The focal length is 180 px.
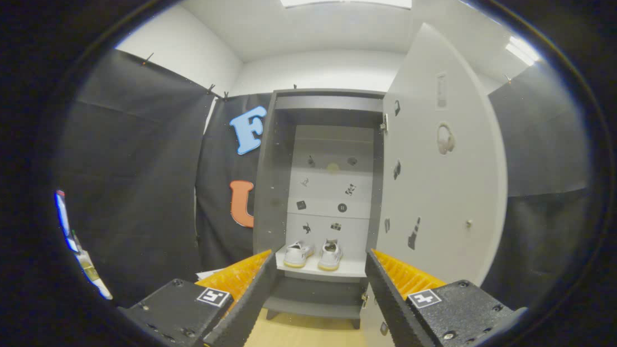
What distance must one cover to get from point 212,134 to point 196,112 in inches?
8.61

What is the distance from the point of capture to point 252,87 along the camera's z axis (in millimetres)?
1657

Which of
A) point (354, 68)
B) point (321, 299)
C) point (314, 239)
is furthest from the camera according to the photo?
point (354, 68)

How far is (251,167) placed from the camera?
1.057 m

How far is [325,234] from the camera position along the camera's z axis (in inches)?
27.86

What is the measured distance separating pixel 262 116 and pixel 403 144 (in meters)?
0.984

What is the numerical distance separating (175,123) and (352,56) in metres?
1.756

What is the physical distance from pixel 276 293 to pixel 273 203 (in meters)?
0.403

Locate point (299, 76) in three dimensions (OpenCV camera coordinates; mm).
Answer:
(-107, -1108, 1570)

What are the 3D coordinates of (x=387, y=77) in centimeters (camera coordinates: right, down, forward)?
(69.6, -103.0, 135.0)

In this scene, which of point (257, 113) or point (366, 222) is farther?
point (257, 113)

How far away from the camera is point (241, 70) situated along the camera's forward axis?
5.821ft

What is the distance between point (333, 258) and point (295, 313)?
10.19 inches

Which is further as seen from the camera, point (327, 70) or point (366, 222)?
point (327, 70)

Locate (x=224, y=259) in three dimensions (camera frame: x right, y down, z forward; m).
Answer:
(-0.549, 0.612, 0.954)

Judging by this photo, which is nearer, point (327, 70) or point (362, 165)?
point (362, 165)

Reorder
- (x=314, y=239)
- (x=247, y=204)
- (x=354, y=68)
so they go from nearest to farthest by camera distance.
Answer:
(x=314, y=239)
(x=247, y=204)
(x=354, y=68)

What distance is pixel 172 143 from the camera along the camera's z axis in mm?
851

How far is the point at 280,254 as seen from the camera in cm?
58.4

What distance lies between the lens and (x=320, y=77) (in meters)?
1.511

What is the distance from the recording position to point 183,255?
0.825 m

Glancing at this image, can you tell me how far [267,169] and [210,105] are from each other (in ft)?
3.219

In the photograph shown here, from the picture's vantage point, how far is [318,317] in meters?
0.398
